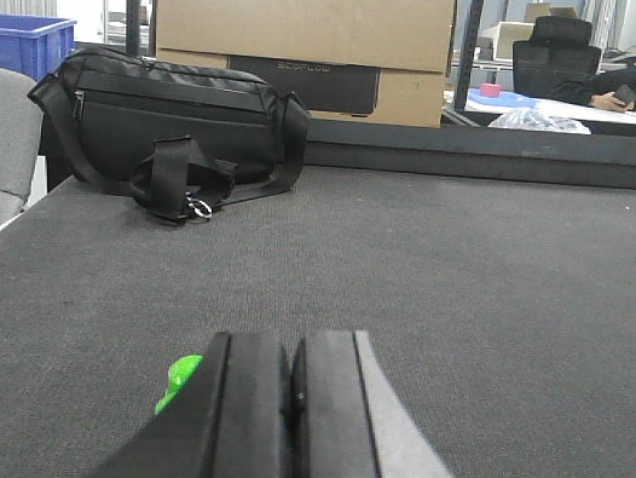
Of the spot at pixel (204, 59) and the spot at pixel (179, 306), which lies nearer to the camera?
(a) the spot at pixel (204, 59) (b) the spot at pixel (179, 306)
b
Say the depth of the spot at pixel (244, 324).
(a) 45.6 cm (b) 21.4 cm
a
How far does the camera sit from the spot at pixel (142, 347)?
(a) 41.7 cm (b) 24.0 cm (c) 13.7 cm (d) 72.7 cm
a
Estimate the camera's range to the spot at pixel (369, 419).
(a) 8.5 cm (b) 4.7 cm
a
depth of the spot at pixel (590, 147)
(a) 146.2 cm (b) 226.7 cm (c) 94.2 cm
c
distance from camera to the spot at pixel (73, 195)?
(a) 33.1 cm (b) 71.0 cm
b
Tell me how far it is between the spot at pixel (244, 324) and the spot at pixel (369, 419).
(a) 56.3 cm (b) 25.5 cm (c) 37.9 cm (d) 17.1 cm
c
